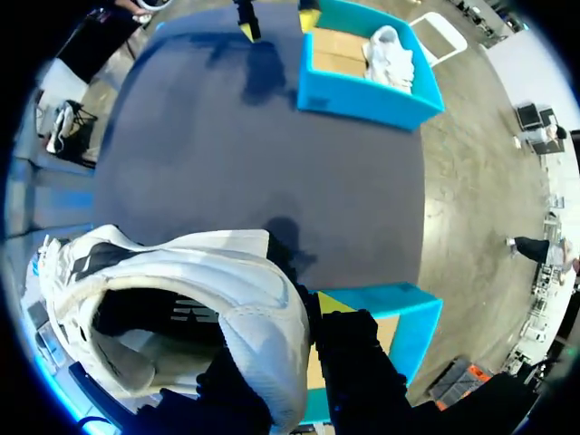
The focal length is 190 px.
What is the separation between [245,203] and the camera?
1.226ft

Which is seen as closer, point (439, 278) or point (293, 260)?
point (293, 260)

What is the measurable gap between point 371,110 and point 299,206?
266mm

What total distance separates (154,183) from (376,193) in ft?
1.706

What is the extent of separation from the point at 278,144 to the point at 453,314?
7.581ft

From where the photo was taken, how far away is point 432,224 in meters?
1.299

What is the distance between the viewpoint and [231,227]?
1.224 ft

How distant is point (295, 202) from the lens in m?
0.385

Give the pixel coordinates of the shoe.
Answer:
(186,273)

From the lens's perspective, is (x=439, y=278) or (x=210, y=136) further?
(x=439, y=278)

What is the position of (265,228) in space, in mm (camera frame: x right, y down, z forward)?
(-76, 12, 381)

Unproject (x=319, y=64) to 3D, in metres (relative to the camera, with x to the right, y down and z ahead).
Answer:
(0.044, -0.410, 0.368)

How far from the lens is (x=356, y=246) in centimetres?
40.6

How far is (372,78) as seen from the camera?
0.354m

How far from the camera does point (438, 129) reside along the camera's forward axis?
4.187 feet

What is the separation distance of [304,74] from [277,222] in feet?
0.969

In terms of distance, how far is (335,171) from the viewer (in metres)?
0.391
